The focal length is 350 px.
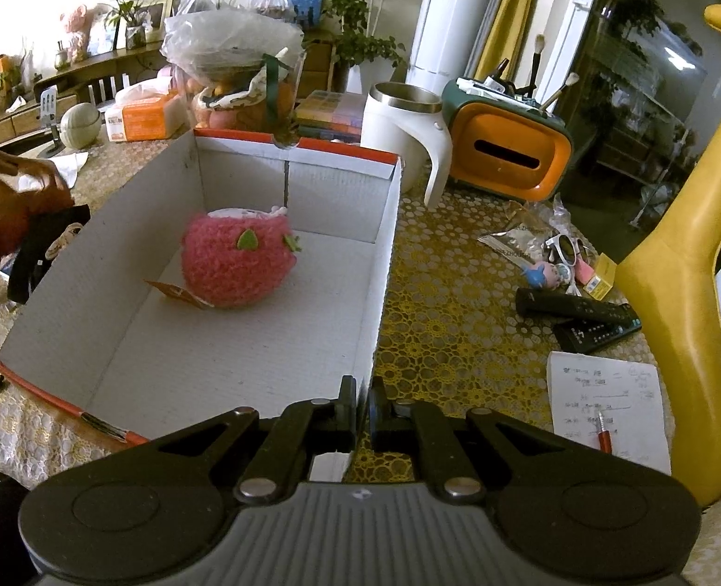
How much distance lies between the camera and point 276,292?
301 mm

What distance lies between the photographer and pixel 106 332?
219 mm

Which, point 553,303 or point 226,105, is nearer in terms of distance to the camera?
point 553,303

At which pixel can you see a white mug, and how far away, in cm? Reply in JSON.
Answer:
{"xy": [401, 130], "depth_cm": 36.0}

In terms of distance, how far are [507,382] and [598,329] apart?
14.3 cm

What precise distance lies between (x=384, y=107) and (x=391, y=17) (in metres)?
1.538

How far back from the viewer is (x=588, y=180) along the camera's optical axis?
6.441 ft

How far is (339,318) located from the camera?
293mm

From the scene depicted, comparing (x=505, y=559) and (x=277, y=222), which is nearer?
(x=505, y=559)

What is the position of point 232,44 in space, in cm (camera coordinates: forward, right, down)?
(35.8, -17.2, -33.5)

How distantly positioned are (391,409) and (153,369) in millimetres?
223

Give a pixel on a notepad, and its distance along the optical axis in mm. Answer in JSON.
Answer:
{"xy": [606, 405], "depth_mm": 269}

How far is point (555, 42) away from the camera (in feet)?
3.303

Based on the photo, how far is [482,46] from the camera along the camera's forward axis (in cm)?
115.5

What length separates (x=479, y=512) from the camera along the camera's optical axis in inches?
1.86

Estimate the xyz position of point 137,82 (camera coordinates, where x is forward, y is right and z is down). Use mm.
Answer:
(1382, -1242, -1184)

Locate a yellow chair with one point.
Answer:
(680, 269)

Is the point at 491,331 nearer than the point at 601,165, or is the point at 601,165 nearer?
the point at 491,331

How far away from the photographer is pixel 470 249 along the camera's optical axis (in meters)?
0.391

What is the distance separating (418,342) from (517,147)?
307mm

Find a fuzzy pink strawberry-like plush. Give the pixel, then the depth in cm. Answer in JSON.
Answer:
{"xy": [236, 261], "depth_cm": 23.7}
